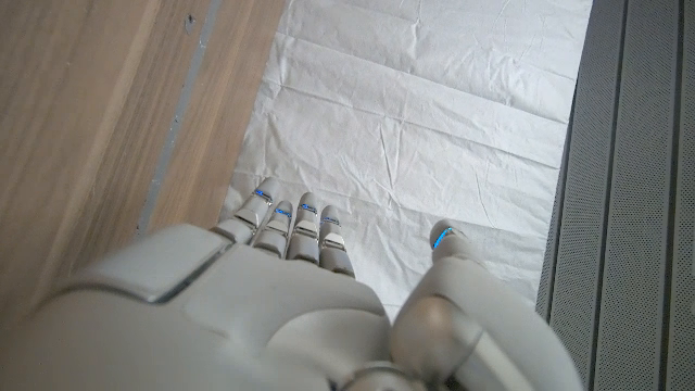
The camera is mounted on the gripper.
Query: I'd like to know which is nearer the camera: the spot at [577, 257] or the white cloth backdrop located at [436, 120].
Result: The white cloth backdrop located at [436, 120]
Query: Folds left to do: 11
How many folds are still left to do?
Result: There are 11 folds left to do.
Query: Distance of the spot at [614, 306] from the lens?
Result: 1.019 m
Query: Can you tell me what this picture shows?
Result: A pale robotic hand with blue-banded fingertips is over a creased white sheet, with a brown wood-look surface on the left and dark grey dotted panels on the right.
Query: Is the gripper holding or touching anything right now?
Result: The hand doesn't appear to be holding anything.
Query: How much greater is the camera distance to the spot at [607, 48] than to the spot at [142, 213]?
Result: 1.063 m
